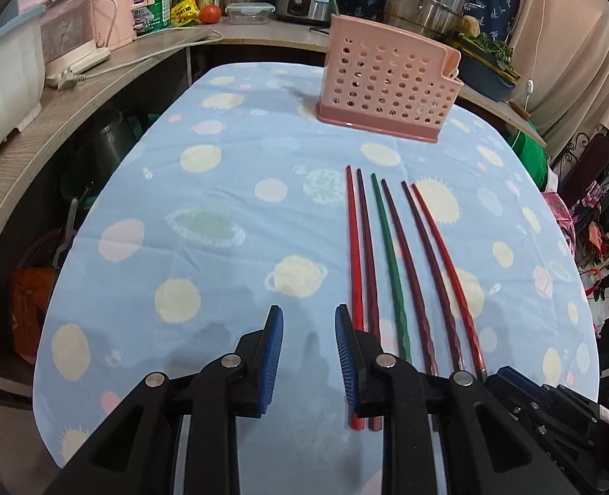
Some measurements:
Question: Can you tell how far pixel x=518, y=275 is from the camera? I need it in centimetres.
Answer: 21.4 cm.

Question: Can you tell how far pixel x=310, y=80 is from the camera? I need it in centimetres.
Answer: 39.5 cm.

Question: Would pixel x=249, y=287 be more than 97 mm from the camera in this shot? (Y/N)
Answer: Y.

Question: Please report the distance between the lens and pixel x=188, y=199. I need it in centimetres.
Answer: 21.3 cm.

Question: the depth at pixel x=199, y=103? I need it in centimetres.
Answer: 31.5 cm.

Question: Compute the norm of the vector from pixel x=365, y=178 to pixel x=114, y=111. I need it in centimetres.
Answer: 51.9 cm.

